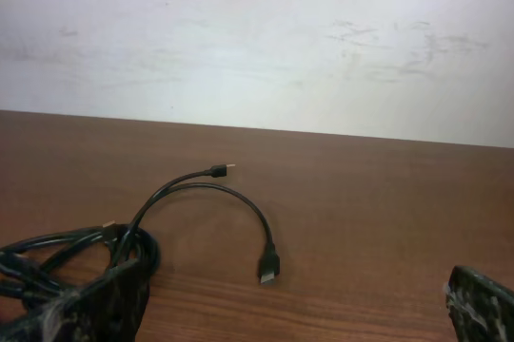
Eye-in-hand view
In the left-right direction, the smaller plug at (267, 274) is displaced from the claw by 3.2 cm left.
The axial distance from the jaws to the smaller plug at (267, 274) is 16.0 cm.
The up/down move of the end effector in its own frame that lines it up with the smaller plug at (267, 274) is 14.7 cm down.
